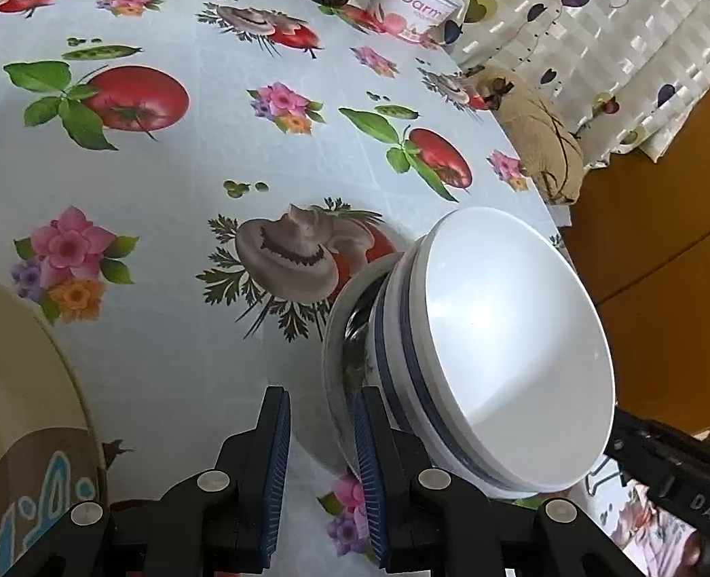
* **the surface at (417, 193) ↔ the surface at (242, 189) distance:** 0.133 meters
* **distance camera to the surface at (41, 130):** 0.165 meters
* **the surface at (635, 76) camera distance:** 0.683 meters
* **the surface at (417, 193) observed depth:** 0.295 meters
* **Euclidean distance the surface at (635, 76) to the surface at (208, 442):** 1.020 meters
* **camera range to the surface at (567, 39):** 0.679 meters
